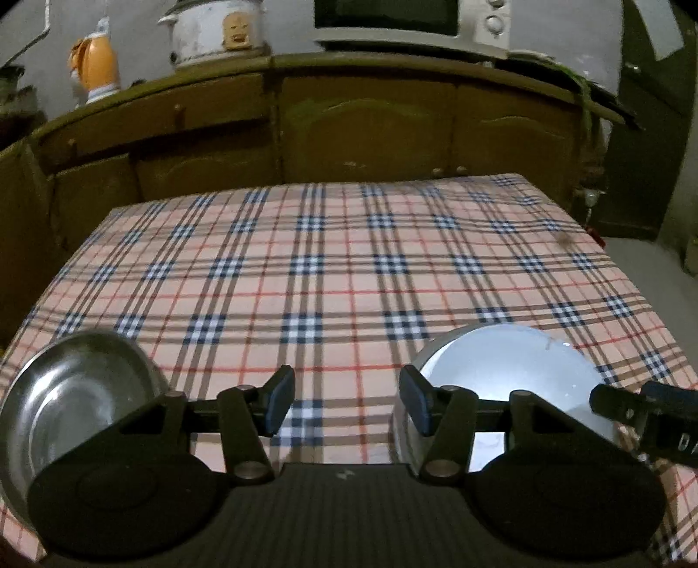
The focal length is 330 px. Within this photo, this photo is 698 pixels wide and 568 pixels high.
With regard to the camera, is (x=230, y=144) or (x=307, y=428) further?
(x=230, y=144)

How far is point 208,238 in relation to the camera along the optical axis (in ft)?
1.417

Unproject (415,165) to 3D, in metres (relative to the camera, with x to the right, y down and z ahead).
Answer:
(0.151, -0.296, 0.677)

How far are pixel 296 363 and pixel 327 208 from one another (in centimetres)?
29.0

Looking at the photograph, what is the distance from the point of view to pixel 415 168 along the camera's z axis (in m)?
0.682

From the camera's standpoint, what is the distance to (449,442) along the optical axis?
70mm

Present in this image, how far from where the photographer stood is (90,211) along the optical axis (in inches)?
27.24

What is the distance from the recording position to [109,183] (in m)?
0.650

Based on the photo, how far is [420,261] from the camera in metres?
0.395

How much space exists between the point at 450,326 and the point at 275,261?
21.9 centimetres

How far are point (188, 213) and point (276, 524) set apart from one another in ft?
1.808

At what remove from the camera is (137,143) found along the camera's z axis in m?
0.604

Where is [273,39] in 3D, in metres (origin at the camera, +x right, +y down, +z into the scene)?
(-0.253, -0.872, 0.823)

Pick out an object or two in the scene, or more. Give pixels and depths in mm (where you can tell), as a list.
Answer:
- orange kettle [94,70]
- rice cooker [214,31]
- steel bowl [73,393]
- plaid cloth [349,271]: 376 mm

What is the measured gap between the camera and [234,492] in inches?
2.02

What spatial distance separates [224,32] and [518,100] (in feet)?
2.381

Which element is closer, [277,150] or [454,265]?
[454,265]

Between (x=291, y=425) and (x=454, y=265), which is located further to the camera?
(x=454, y=265)
